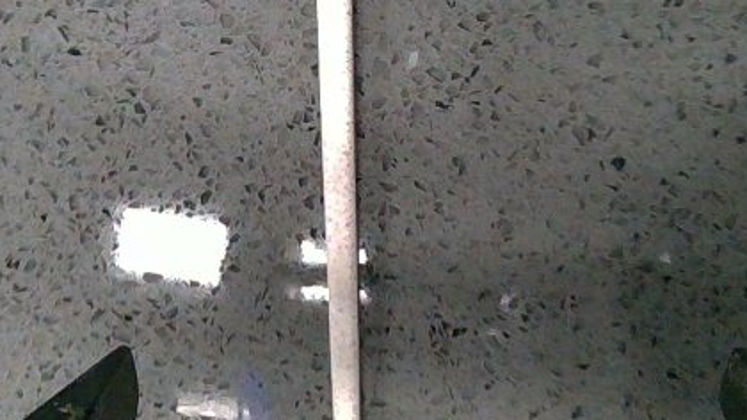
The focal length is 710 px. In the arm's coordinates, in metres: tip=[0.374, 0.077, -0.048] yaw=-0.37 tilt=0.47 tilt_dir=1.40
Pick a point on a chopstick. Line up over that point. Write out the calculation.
Chopstick: at (337, 201)
Spot straight below the gripper: (417, 301)
Error right in the image ≈ -0.017 m
Error up in the image ≈ 0.021 m
Image right, in the arm's axes = (cos(yaw), sin(yaw)) = (cos(-0.37), sin(-0.37)) = (0.932, -0.362)
Image up, in the arm's axes = (-sin(yaw), cos(yaw)) = (0.362, 0.932)
Move = error right × image right + error up × image up = -0.017 × (0.932, -0.362) + 0.021 × (0.362, 0.932) = (-0.008, 0.026) m
Goal = tip + move = (0.374, 0.077) + (-0.008, 0.026) = (0.366, 0.103) m
Distance to move = √((-0.008)² + 0.026²) = 0.027 m
Lined up before moving (within 0.02 m)? 0.027 ≥ 0.02, so no
